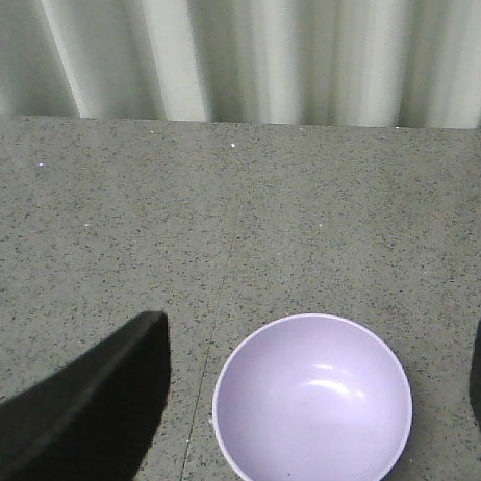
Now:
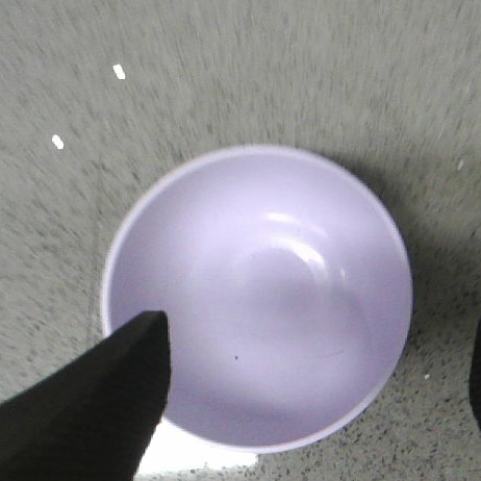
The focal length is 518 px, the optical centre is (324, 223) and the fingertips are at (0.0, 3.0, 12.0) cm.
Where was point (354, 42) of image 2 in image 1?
[376, 273]
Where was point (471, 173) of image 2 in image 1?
[458, 356]
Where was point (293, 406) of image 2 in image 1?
out of view
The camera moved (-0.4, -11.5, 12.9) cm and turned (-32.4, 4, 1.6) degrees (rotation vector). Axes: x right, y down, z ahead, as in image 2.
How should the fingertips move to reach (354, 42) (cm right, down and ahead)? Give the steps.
In image 1: (376, 273)
Lens distortion: small
With the camera's turn undone = (376, 273) rotated by (32.4, -4, -1.6) degrees = (340, -40)
Parallax in y = -40 - 42 = -82 px
Pixels from centre = -40 - 223 = -263 px
Depth = (focal length * move down - pixels from centre * move ahead) / parallax = (518 * (-11.5) - (-263) * 12.9) / (-82) = (-5957 - (-3392.7)) / (-82) = -2564.3 / (-82) = 31.3 cm
Right of the camera = (x - centre x) * depth / focal length = (354 - 324) * 31.3 / 518 = 1.8 cm
Down from the camera = (y - centre y) * depth / focal length = (42 - 223) * 31.3 / 518 = -10.9 cm
From the fingertips = (right, down, depth) - fingertips = (1.8, -10.9, 31.3) - (0.0, 3.0, 12.0) = (1.8, -13.9, 19.3) cm
Between the fingers? no
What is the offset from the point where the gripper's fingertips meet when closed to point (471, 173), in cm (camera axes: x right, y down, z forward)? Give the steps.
In image 1: (458, 356)
Lens distortion: small
With the camera's turn undone = (458, 356) rotated by (32.4, -4, -1.6) degrees = (421, 51)
Parallax in y = 51 - 173 = -122 px
Pixels from centre = 51 - 223 = -172 px
Depth = (focal length * move down - pixels from centre * move ahead) / parallax = (518 * (-11.5) - (-172) * 12.9) / (-122) = (-5957 - (-2218.8)) / (-122) = -3738.2 / (-122) = 30.6 cm
Right of the camera = (x - centre x) * depth / focal length = (471 - 324) * 30.6 / 518 = 8.7 cm
Down from the camera = (y - centre y) * depth / focal length = (173 - 223) * 30.6 / 518 = -3.0 cm
From the fingertips = (right, down, depth) - fingertips = (8.7, -3.0, 30.6) - (0.0, 3.0, 12.0) = (8.7, -6.0, 18.6) cm
Between the fingers? no
